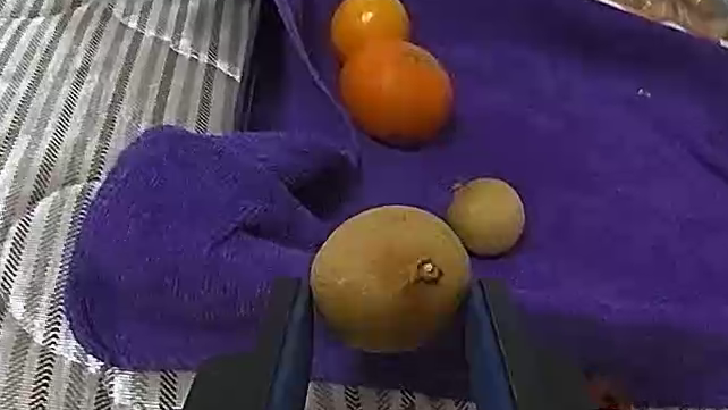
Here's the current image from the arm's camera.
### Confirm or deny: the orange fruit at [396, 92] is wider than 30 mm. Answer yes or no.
Yes

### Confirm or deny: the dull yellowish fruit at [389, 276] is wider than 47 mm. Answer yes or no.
No

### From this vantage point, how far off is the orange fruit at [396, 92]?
Close to 24.0 cm.

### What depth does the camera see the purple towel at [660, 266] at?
24.4 cm.

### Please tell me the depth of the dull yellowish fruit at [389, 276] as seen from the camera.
11.4 cm or so.

